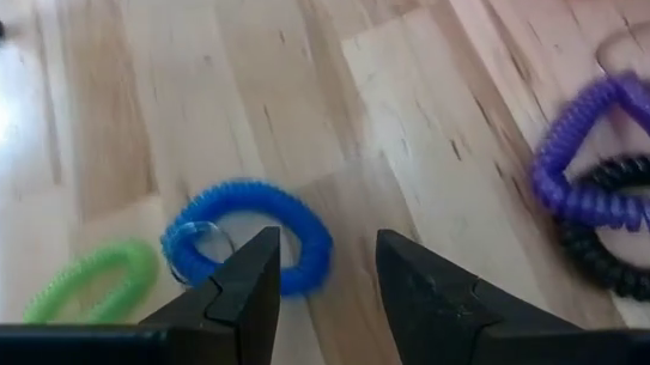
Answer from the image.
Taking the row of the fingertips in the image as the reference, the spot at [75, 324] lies below it.
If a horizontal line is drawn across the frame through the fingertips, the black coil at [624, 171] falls above it.
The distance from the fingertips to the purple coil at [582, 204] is 7 cm.
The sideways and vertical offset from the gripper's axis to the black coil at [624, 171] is 9 cm to the right and 2 cm up.
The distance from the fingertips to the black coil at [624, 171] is 9 cm.
